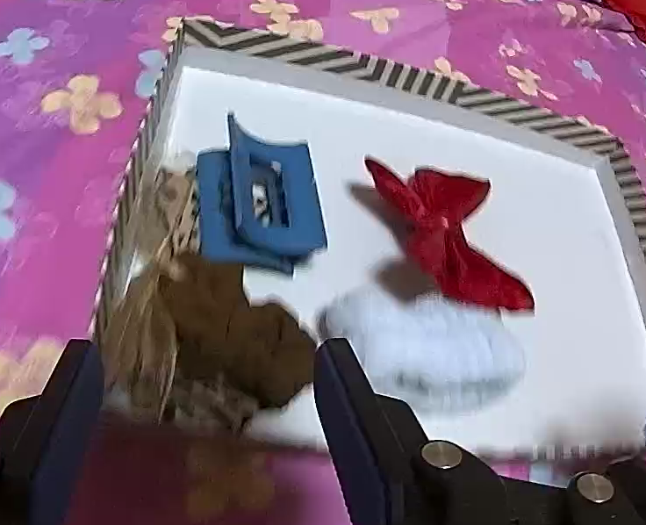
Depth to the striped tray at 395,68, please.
around 31.7 centimeters
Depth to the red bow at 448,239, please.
around 24.8 centimeters
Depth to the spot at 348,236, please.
around 27.9 centimeters
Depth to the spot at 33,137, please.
around 25.1 centimeters
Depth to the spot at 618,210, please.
around 36.0 centimeters
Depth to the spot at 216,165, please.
around 25.0 centimeters
